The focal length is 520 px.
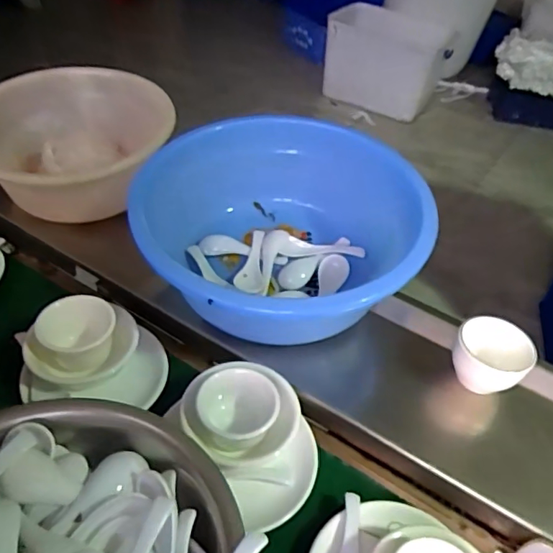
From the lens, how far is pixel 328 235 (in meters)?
0.703

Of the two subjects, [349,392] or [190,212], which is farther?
[190,212]

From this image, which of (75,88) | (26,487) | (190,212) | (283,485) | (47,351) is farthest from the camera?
(75,88)

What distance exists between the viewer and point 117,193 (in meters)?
0.642

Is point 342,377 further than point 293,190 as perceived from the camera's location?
No

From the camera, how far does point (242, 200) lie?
28.23 inches

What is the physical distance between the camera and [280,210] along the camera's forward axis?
733 millimetres

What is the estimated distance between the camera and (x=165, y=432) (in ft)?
1.252

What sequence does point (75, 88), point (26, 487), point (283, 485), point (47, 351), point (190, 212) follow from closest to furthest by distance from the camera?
1. point (26, 487)
2. point (283, 485)
3. point (47, 351)
4. point (190, 212)
5. point (75, 88)

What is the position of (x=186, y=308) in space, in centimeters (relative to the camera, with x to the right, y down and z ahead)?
(-10.4, 3.7, 59.6)

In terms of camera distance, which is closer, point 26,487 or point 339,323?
point 26,487

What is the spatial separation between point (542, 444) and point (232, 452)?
0.317 metres

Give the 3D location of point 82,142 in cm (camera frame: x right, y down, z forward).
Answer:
(-28.3, -19.5, 76.9)

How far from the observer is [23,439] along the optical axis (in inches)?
14.35

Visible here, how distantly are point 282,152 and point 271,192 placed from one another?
0.058 metres

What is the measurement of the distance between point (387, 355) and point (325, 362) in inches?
2.79

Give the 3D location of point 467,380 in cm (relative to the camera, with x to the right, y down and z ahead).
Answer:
(20.1, 10.9, 54.2)

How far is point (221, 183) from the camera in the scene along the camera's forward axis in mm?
693

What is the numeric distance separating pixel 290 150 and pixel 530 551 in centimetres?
51.9

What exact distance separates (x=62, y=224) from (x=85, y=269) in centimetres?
8.3

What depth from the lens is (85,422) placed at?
39.1 cm

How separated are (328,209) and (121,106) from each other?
35.3 cm

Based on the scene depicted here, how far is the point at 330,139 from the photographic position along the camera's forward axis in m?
0.668
